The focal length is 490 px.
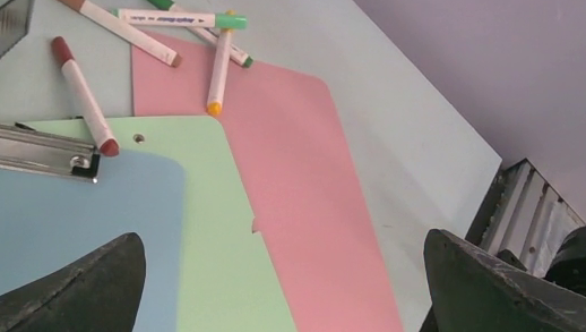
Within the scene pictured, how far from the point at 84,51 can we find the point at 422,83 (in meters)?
0.447

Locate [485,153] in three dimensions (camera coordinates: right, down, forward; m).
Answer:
(0.264, -0.016, 0.669)

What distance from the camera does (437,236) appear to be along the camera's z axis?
138 millimetres

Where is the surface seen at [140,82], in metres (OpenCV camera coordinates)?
(-0.128, -0.070, 0.408)

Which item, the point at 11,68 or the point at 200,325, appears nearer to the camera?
the point at 200,325

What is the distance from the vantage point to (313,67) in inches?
21.89

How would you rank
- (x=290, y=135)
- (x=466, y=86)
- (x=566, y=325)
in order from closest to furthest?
(x=566, y=325)
(x=290, y=135)
(x=466, y=86)

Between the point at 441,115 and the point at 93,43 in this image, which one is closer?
the point at 93,43

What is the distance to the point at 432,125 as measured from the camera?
63.0 cm

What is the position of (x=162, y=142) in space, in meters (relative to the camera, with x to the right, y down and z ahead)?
(-0.100, -0.018, 0.371)

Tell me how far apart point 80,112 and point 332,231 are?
0.226m

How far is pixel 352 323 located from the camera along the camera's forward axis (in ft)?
1.262

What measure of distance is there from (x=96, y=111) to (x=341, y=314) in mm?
239

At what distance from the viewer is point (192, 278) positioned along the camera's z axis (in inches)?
12.96

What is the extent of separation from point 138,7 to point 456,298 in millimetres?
424

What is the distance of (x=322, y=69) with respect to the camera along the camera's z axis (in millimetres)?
563

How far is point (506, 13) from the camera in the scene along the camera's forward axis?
645 millimetres

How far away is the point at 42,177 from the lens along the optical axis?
31.0cm

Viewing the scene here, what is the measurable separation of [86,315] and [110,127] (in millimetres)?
271

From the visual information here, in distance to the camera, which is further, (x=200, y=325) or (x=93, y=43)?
(x=93, y=43)

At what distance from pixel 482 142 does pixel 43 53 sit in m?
0.551

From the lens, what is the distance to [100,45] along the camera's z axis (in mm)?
408

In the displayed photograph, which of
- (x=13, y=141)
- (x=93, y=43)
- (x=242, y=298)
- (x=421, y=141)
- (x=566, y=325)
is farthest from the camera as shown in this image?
(x=421, y=141)
